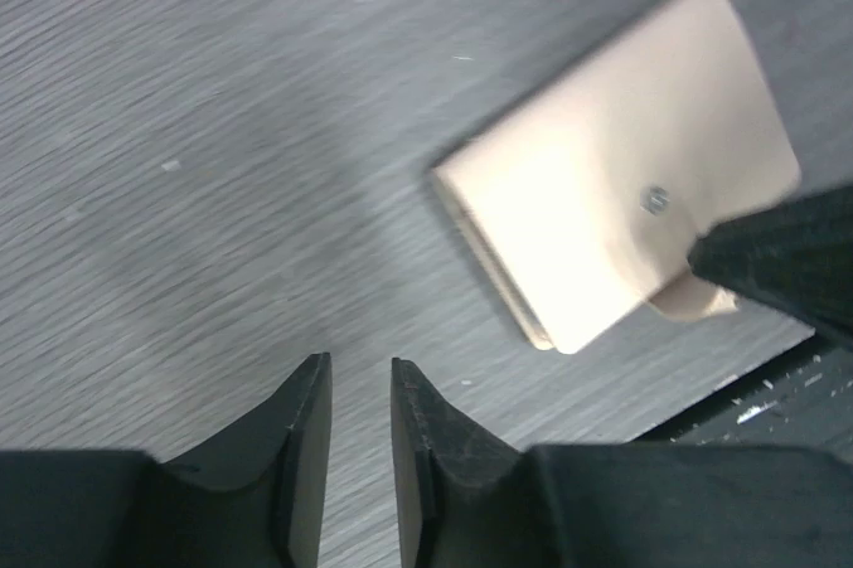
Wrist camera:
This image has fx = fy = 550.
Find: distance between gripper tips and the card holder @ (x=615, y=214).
My estimate: 9.8 cm.
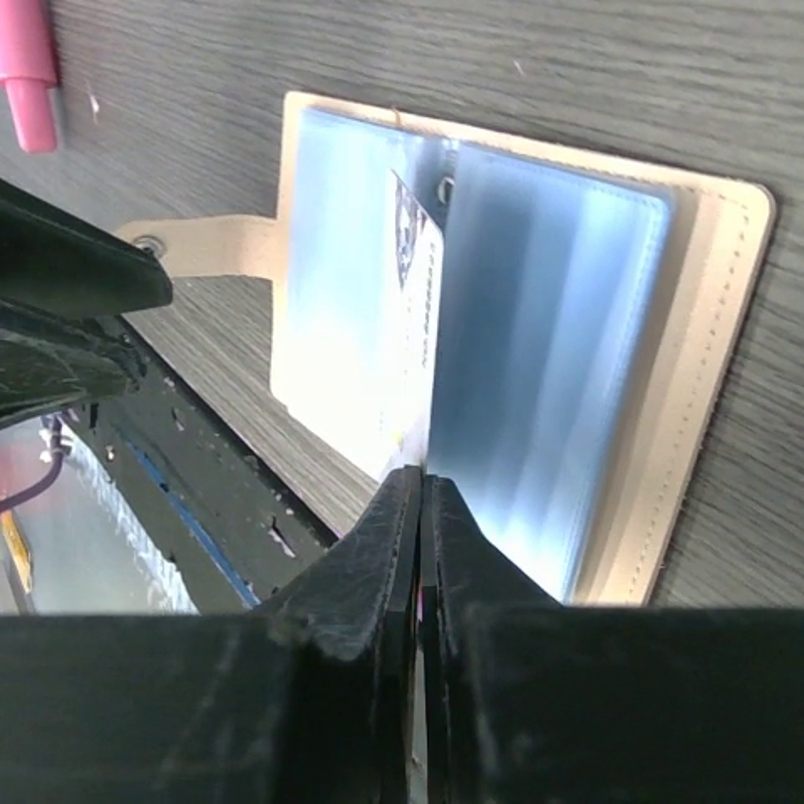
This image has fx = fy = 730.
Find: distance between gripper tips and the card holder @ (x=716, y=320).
My estimate: 6.6 cm.
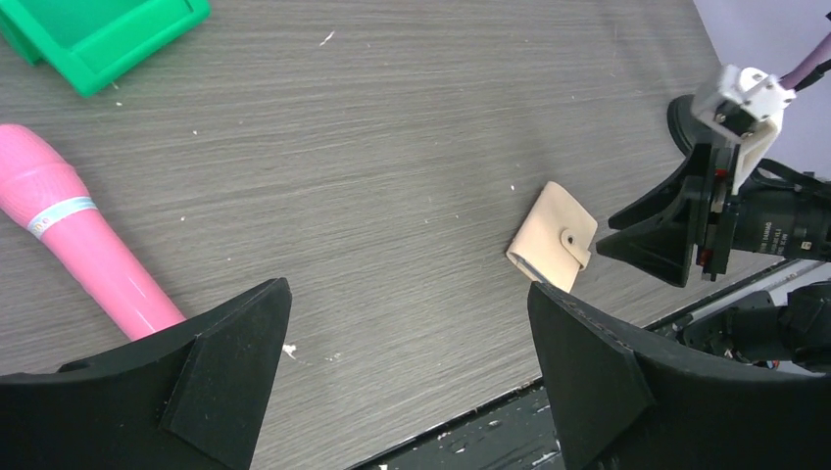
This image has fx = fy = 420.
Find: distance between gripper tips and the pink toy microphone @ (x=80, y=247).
My estimate: 23.1 cm.
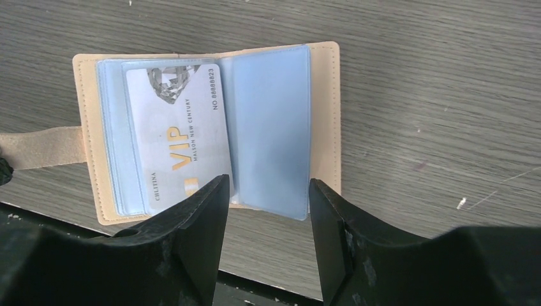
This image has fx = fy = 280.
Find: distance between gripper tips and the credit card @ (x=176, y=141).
My estimate: 6.2 cm.
